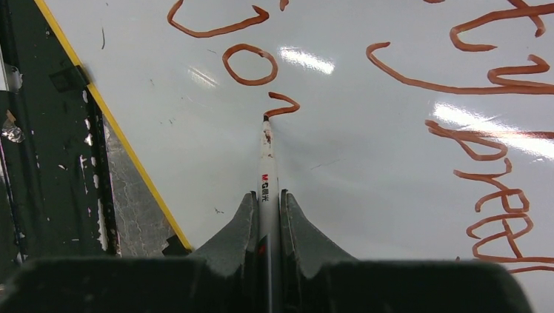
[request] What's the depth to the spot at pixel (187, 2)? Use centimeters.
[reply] 16.7 cm
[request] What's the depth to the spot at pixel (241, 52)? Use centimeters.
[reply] 16.9 cm
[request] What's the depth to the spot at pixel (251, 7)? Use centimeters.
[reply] 15.7 cm
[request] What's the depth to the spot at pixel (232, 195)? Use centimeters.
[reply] 21.9 cm
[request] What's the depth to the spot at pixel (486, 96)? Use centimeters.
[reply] 14.2 cm
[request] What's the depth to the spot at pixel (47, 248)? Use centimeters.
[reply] 25.3 cm
